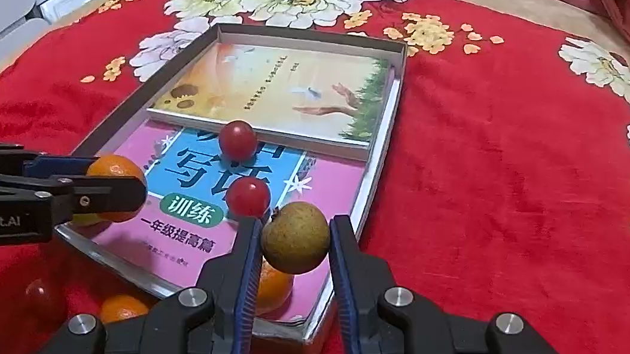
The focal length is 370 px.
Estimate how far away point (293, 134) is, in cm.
28.1
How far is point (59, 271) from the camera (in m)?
0.210
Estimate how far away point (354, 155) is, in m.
0.271
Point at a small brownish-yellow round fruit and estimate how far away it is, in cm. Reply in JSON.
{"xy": [296, 232], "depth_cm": 10.5}
